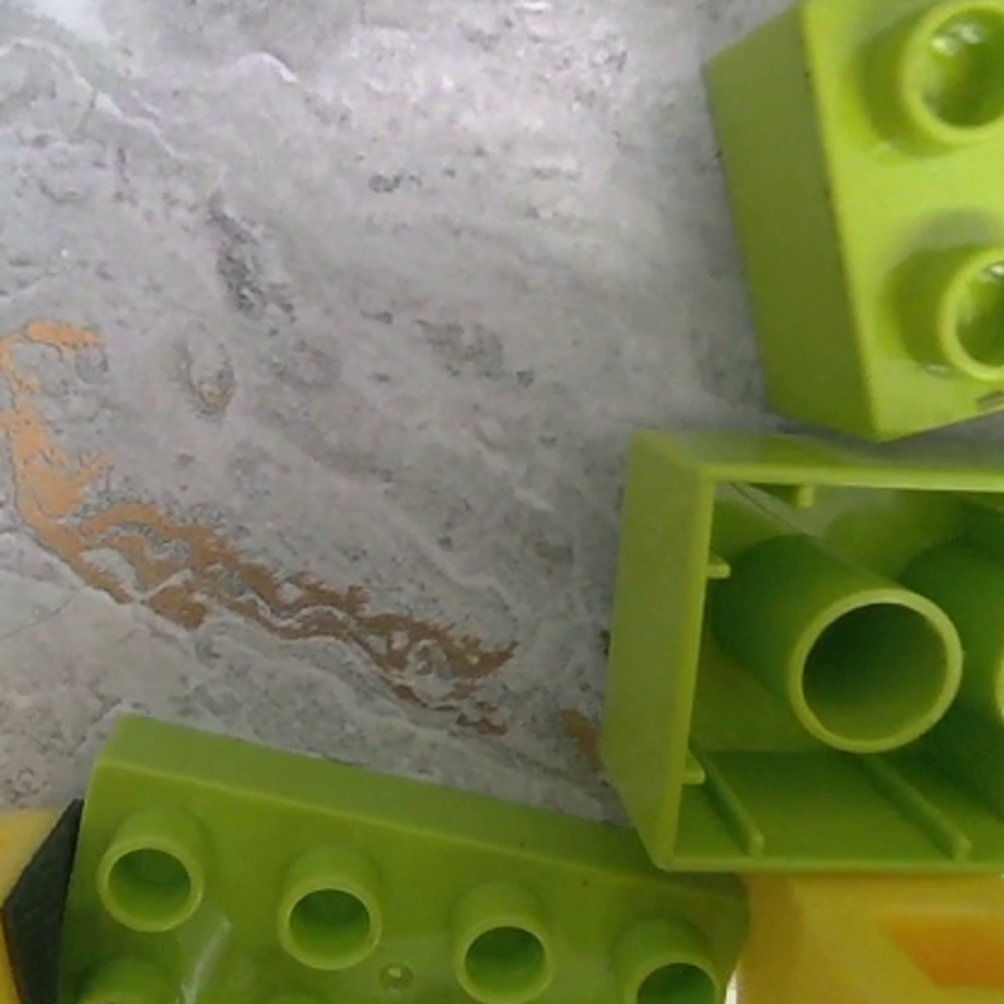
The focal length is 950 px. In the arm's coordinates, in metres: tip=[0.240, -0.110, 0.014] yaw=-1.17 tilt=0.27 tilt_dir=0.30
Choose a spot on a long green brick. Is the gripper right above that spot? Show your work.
Long green brick: at (394, 932)
Where the gripper would land: (394, 864)
Error right in the image ≈ 0.000 m
Error up in the image ≈ -0.001 m
Image right, in the arm's axes = (cos(yaw), sin(yaw)) = (cos(-1.17), sin(-1.17)) = (0.390, -0.921)
Image up, in the arm's axes = (-sin(yaw), cos(yaw)) = (0.921, 0.390)
Move = error right × image right + error up × image up = 0.000 × (0.390, -0.921) + (-0.001) × (0.921, 0.390) = (-0.001, 0.000) m
New position = tip + move = (0.240, -0.110) + (-0.001, 0.000) = (0.239, -0.110) m
Distance to move = √((-0.001)² + 0.000²) = 0.001 m
Lined up (within 0.02 m)? 0.001 < 0.02, so yes
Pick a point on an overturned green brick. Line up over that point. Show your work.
Overturned green brick: at (877, 650)
Where the gripper would land: (394, 864)
Error right in the image ≈ 0.039 m
Error up in the image ≈ 0.026 m
Image right, in the arm's axes = (cos(yaw), sin(yaw)) = (cos(-1.17), sin(-1.17)) = (0.390, -0.921)
Image up, in the arm's axes = (-sin(yaw), cos(yaw)) = (0.921, 0.390)
Move = error right × image right + error up × image up = 0.039 × (0.390, -0.921) + 0.026 × (0.921, 0.390) = (0.039, -0.026) m
New position = tip + move = (0.240, -0.110) + (0.039, -0.026) = (0.279, -0.136) m
Distance to move = √(0.039² + (-0.026)²) = 0.047 m
Lined up before the move (within 0.02 m)? 0.047 ≥ 0.02, so no
